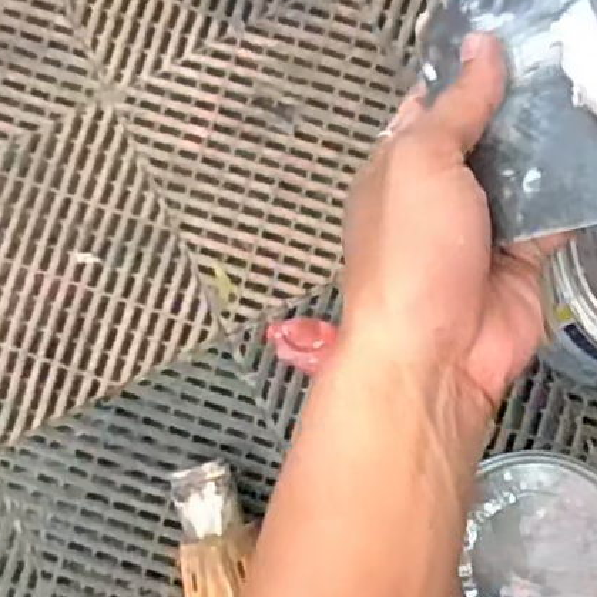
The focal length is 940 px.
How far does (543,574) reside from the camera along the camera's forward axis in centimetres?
65.7

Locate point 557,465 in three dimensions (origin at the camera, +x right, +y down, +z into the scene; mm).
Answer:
(187, 120, 665)

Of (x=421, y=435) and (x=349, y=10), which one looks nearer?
(x=421, y=435)

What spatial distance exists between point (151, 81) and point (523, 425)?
1.243 feet

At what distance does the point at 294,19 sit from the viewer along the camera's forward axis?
718 mm

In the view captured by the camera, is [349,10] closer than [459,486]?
No

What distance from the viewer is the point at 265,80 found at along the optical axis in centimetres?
71.8

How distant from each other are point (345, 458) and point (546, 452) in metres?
0.413

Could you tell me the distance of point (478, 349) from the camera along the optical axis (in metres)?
0.313

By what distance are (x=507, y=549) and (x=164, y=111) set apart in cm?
41.4

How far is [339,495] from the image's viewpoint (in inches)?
11.37

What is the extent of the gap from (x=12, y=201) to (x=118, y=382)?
159 mm

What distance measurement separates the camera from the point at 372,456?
291 millimetres

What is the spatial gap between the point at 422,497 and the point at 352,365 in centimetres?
4.8

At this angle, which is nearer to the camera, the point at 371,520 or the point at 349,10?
the point at 371,520

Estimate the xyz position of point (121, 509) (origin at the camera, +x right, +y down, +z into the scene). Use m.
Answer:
(-0.132, 0.158, 0.700)

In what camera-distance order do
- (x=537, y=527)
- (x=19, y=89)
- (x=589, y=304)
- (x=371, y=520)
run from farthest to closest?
(x=19, y=89) → (x=537, y=527) → (x=589, y=304) → (x=371, y=520)

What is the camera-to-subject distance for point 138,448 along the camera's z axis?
0.700 metres

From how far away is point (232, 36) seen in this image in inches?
28.46

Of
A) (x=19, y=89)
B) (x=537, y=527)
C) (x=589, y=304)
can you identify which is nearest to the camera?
(x=589, y=304)

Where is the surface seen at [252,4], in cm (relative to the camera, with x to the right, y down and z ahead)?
(-3.4, -22.0, 72.3)

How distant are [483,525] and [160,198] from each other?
13.44 inches

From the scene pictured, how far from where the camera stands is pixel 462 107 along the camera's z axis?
32.5 cm
